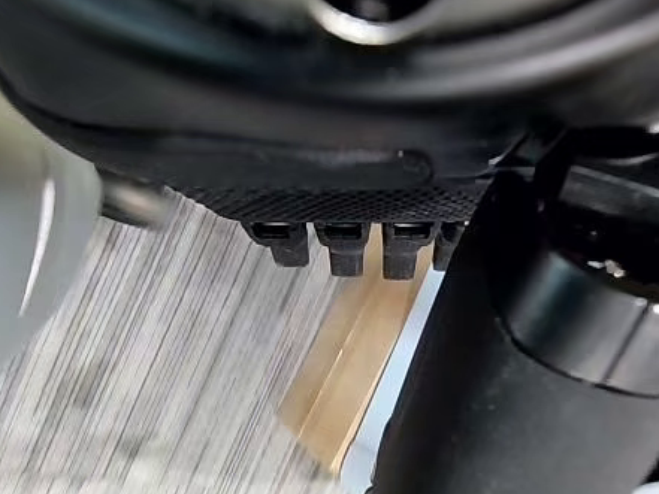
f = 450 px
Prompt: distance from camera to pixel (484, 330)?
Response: Approx. 6.0 cm.

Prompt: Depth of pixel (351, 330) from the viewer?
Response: Approx. 69.8 cm.

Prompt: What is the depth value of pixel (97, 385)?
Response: Approx. 60.8 cm.

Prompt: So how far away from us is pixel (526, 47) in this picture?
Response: Approx. 4.6 cm.

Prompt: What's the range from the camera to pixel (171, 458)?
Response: Approx. 68.8 cm.

